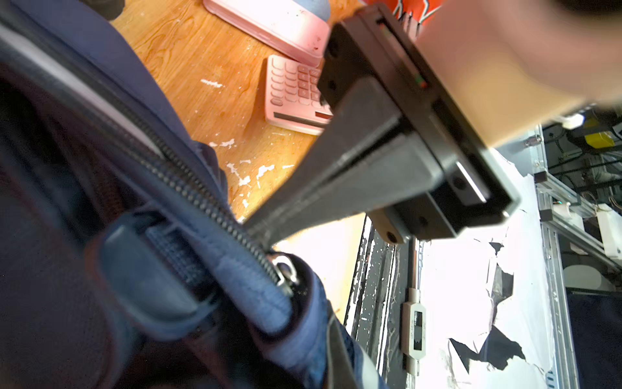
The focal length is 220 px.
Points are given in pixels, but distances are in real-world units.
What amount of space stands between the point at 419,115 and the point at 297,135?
288 millimetres

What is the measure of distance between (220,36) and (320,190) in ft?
1.25

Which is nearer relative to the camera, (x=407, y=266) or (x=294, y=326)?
(x=294, y=326)

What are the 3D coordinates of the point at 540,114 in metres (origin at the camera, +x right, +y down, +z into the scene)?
(0.070, -0.021, 0.068)

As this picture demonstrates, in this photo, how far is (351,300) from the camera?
320 millimetres

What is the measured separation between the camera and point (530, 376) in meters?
0.42

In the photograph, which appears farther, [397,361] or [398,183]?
[397,361]

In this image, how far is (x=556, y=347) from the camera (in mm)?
468

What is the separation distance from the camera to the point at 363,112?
7.8cm

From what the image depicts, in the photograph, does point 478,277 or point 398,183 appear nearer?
point 398,183

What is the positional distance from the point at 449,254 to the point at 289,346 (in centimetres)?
45.3

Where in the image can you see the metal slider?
(286, 272)

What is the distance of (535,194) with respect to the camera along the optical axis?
59.0 centimetres

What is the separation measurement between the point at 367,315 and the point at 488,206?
0.29 metres

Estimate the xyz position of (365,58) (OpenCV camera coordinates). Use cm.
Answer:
(1.9, -4.6, 8.3)

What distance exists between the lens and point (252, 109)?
335 millimetres

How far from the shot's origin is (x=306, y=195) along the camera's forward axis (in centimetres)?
7.8

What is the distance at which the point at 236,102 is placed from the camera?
32.8 cm

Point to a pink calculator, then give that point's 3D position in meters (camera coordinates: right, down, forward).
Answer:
(295, 94), at (-0.031, -0.139, 0.347)
